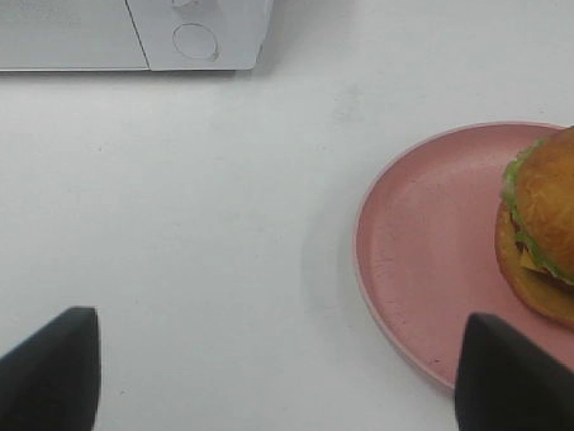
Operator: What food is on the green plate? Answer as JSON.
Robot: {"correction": "The plate is pink, not green.", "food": "burger"}
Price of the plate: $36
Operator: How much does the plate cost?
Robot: It costs $36.
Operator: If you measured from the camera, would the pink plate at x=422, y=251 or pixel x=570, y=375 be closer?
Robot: pixel x=570, y=375
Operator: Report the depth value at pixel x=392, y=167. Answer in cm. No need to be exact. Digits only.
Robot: 43
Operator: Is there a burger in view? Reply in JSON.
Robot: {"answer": "yes"}
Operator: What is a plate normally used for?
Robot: It is normally used for holding and serving food.
